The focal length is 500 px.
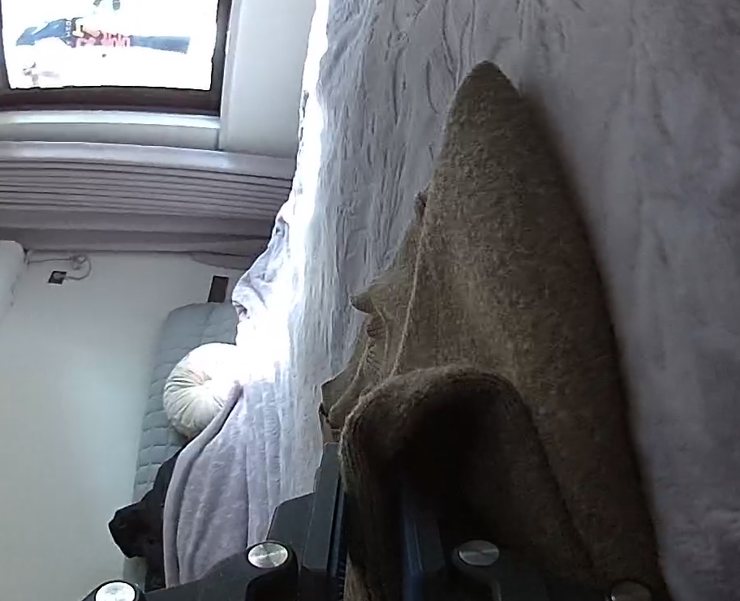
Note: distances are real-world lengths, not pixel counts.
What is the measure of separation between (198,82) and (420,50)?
2244 mm

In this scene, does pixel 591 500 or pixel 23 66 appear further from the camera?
pixel 23 66

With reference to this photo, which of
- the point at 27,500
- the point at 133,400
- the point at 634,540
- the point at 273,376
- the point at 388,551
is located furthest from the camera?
the point at 133,400

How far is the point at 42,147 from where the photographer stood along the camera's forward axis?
188.1cm

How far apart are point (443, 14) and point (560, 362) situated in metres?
0.136

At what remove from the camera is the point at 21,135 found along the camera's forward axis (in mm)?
1891

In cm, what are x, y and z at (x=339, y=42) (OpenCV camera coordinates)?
(-3.6, -31.3, 54.7)

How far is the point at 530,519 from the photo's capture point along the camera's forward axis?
0.079 metres

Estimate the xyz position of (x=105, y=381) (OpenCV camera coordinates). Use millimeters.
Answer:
(-1199, 352, 2009)

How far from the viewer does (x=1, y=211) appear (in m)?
2.055

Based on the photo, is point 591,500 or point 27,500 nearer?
point 591,500

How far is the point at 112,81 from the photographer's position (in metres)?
1.983

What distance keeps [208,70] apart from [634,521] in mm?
2362

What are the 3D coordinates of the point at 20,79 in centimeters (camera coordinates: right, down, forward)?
(-171.6, -113.2, 184.2)

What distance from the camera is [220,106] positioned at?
6.816 ft

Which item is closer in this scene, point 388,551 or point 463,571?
point 463,571

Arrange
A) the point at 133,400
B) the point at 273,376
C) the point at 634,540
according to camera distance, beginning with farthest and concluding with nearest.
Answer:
1. the point at 133,400
2. the point at 273,376
3. the point at 634,540

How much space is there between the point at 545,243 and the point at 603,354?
2.3 centimetres

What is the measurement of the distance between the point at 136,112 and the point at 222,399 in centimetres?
143.2

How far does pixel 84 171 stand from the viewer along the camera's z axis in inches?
76.80

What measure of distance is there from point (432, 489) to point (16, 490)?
7.282ft

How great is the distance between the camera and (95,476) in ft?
5.664

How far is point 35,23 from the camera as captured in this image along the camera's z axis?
1632 mm
